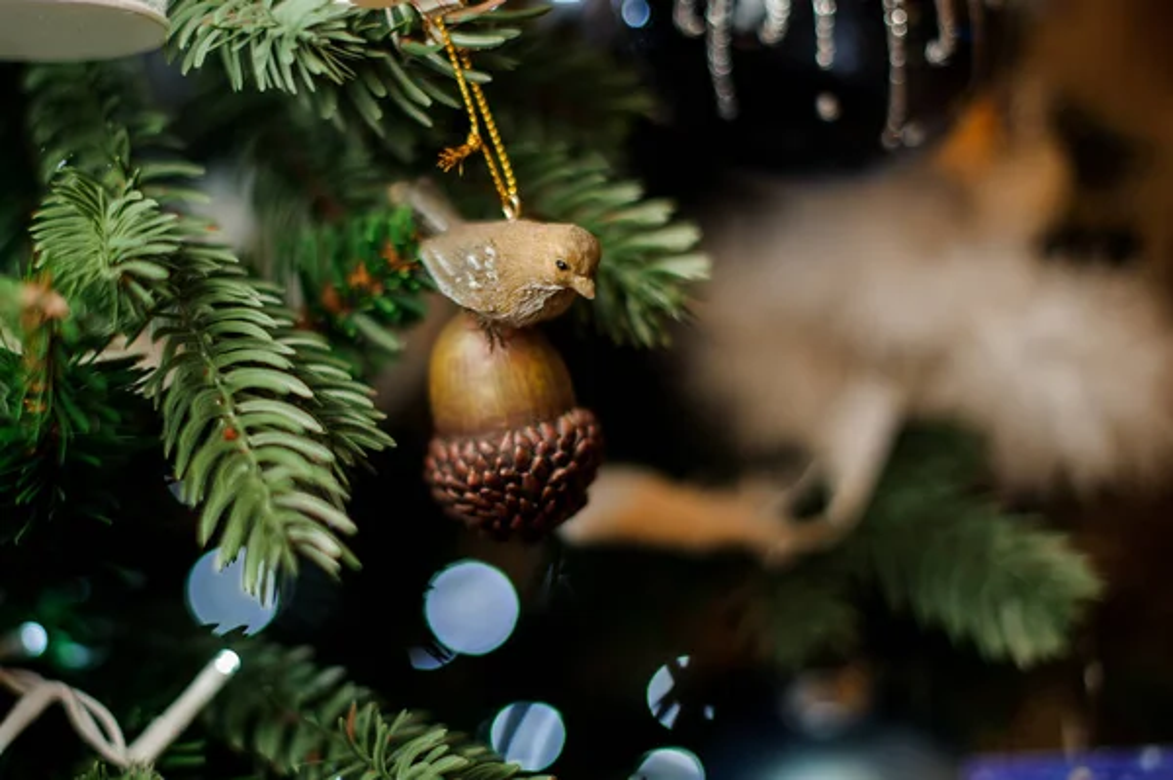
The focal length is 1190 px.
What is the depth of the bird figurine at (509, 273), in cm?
32.1
